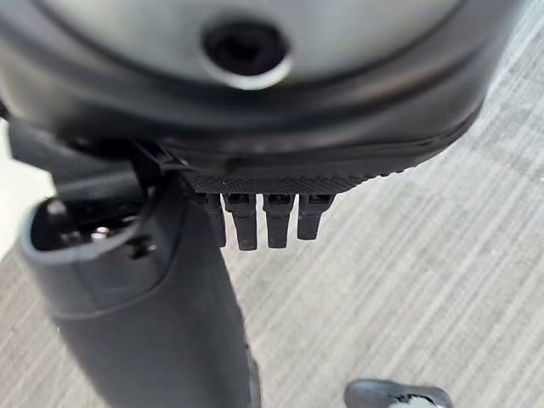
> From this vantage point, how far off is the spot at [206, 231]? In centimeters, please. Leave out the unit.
6.6
